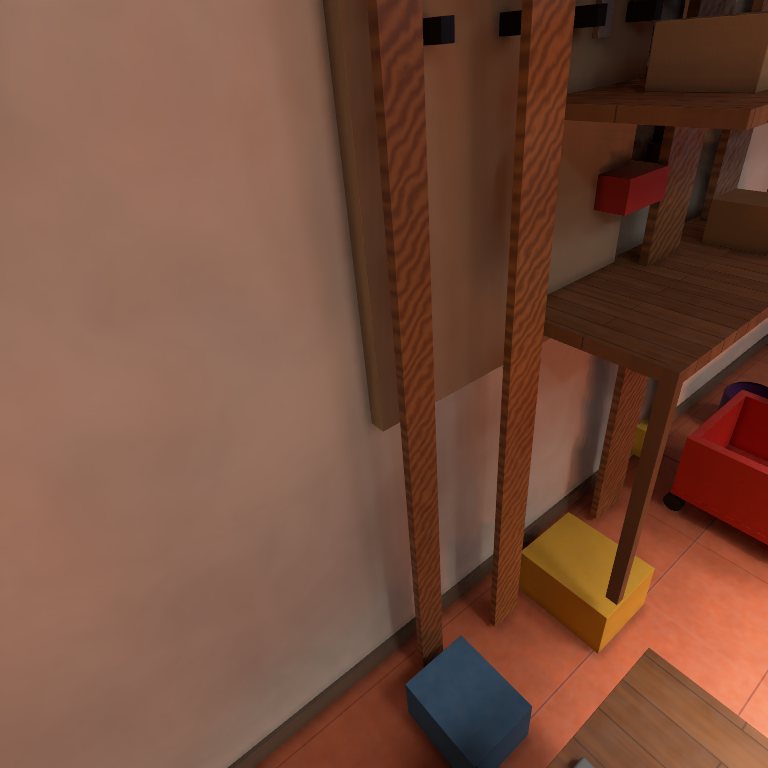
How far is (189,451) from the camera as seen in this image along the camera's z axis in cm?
130.6

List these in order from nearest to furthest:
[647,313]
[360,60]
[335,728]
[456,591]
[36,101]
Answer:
[36,101], [360,60], [647,313], [335,728], [456,591]

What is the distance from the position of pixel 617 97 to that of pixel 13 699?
2148mm

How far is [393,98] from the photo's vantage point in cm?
107.2

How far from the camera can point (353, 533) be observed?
1.849 meters

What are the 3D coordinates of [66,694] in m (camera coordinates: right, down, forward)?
(-0.820, 0.802, 1.364)

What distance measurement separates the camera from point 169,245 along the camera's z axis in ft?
3.554

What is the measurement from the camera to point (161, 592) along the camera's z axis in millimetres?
1425

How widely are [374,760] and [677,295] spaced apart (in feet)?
6.653

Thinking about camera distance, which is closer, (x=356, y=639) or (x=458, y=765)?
(x=458, y=765)

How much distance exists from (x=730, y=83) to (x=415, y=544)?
1564 mm

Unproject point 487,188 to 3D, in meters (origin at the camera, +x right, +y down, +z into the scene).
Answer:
(0.295, -0.557, 1.504)

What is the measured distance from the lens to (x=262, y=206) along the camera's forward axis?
117.4 cm

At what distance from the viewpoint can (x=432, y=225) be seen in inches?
56.27

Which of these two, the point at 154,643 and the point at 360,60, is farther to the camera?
the point at 154,643

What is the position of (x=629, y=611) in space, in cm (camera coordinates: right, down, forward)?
(107.5, 99.6, 231.0)

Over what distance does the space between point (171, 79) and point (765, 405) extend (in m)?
3.094

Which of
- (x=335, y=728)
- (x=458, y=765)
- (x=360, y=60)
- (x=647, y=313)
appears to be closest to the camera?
(x=360, y=60)

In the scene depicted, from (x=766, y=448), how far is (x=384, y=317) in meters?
2.579

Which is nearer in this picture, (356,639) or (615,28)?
(615,28)

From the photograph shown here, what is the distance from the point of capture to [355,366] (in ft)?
5.054

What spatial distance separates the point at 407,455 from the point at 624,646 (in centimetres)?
150.3

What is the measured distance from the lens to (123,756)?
158.0cm
